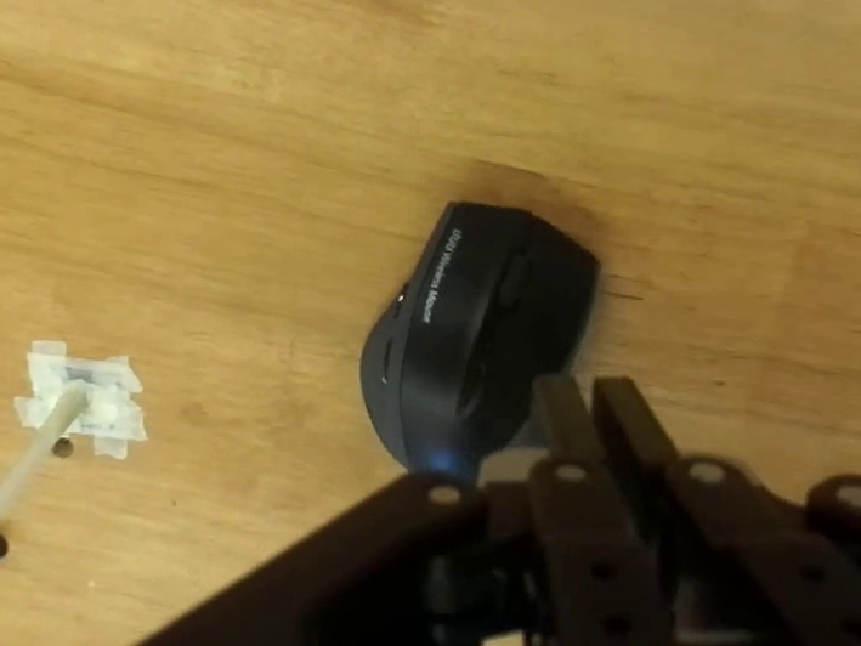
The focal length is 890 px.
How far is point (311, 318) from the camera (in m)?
0.306
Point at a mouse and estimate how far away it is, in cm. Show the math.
Location: (482, 332)
Endpoints: (400, 463), (548, 223)
Size in pixels = √((548 - 400)² + (463 - 223)²) = 282 px
Actual size ≈ 9.1 cm
Distance from the camera = focal length × actual size / size in pixels = 890 × 9.1 / 282 = 28.7 cm
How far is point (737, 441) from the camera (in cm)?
31.3
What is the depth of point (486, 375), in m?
0.272
